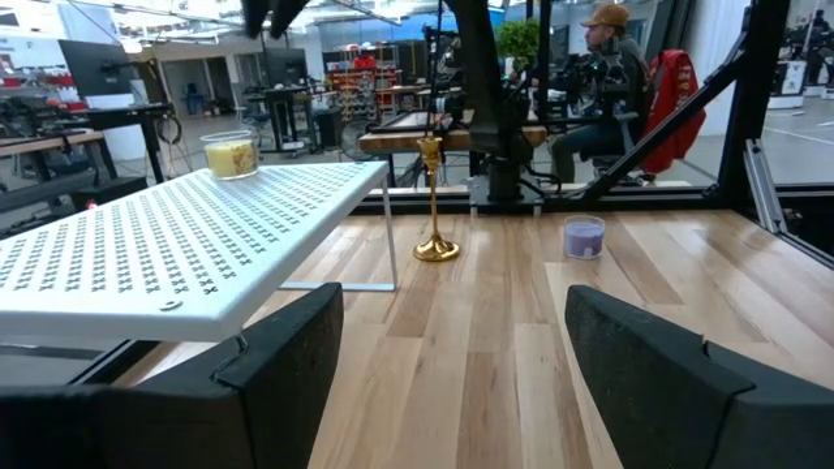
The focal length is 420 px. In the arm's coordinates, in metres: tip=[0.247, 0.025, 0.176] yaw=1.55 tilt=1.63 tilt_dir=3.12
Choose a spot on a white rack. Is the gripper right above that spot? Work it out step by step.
White rack: at (158, 267)
Where the gripper would land: below the image
Offset right in the image ≈ -0.163 m
Offset up in the image ≈ 0.125 m
Image right, in the arm's axes = (cos(yaw), sin(yaw)) = (cos(1.55), sin(1.55)) = (0.021, 1.000)
Image up, in the arm's axes = (-sin(yaw), cos(yaw)) = (-1.000, 0.021)
Move = offset right · image right + offset up · image up = -0.163 · (0.021, 1.000) + 0.125 · (-1.000, 0.021) = (-0.128, -0.160) m
Goal = tip + move = (0.247, 0.025) + (-0.128, -0.160) = (0.119, -0.135) m
Distance to move = √((-0.128)² + (-0.160)²) = 0.205 m
Lined up (within 0.02 m)? 0.205 ≥ 0.02, so no
